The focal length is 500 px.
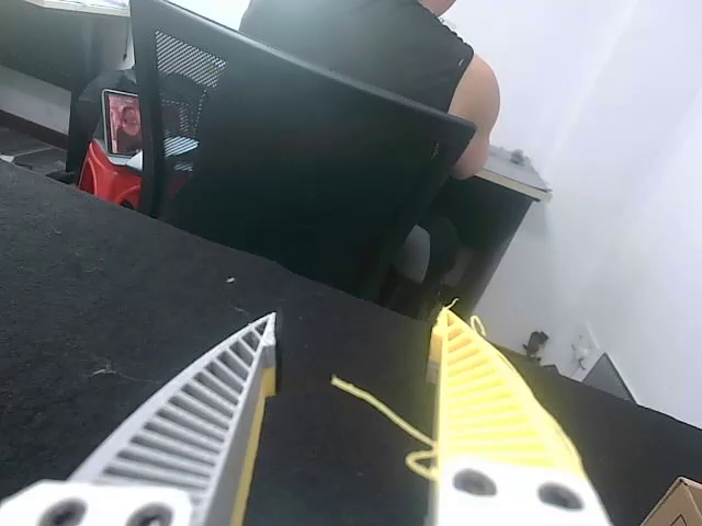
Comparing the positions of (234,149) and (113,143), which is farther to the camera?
(113,143)

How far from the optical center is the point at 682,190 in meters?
1.149

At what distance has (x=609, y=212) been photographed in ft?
4.585

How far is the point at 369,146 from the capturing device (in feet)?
2.074

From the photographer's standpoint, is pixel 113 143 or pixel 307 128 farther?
pixel 113 143

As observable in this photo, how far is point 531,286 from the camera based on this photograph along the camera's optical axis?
1579 mm

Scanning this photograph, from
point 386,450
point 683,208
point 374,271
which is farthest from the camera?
point 683,208

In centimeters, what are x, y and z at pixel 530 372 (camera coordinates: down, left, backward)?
(11.3, -18.7, -48.3)

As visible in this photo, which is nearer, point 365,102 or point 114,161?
point 365,102

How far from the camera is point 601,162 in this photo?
56.10 inches

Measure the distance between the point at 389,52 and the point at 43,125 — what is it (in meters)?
1.801

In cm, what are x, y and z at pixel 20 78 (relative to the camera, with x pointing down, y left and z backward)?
(-67.9, 121.0, -189.3)

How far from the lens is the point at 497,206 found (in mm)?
1445

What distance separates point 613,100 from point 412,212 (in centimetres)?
103.4

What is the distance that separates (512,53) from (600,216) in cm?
54.8

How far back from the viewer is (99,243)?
436 millimetres

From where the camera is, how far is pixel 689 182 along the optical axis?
3.724ft

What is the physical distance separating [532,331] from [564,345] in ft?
0.418

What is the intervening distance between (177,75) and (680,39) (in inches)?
50.05

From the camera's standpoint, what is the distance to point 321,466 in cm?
29.7

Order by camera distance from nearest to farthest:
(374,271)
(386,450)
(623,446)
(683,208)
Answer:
1. (386,450)
2. (623,446)
3. (374,271)
4. (683,208)

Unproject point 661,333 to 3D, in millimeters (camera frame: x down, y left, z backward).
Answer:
(167, -697, -1070)

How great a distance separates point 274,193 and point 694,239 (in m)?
0.926
